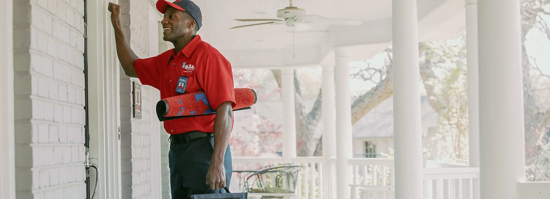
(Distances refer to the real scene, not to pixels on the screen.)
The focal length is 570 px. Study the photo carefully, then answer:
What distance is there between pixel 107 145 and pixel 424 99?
46.8 feet

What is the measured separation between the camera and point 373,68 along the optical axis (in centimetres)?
1366

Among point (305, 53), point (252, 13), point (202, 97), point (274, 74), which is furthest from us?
point (274, 74)

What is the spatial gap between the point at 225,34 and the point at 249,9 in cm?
149

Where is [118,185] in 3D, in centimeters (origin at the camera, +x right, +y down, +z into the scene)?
(-92, 50, 333)

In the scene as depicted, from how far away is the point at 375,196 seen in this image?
17.4 ft

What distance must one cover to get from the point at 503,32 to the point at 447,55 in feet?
32.6

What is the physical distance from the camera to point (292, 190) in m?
6.53

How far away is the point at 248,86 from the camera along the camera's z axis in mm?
15461

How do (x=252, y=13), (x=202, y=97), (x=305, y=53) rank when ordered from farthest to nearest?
1. (x=305, y=53)
2. (x=252, y=13)
3. (x=202, y=97)

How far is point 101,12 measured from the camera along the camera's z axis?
10.3 feet

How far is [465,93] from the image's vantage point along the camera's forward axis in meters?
11.5

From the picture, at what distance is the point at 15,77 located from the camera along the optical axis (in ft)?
6.96

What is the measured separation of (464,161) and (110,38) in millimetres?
9094

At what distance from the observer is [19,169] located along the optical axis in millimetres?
2098

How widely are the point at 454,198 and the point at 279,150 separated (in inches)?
468

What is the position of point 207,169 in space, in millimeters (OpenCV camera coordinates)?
(-311, 325, 2617)

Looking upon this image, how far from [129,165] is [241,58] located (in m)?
5.55

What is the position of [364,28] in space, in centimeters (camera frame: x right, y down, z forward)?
(112, -89, 707)

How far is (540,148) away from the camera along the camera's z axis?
8148mm

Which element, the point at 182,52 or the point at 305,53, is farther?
the point at 305,53

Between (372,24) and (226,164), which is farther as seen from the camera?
(372,24)

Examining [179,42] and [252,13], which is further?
[252,13]
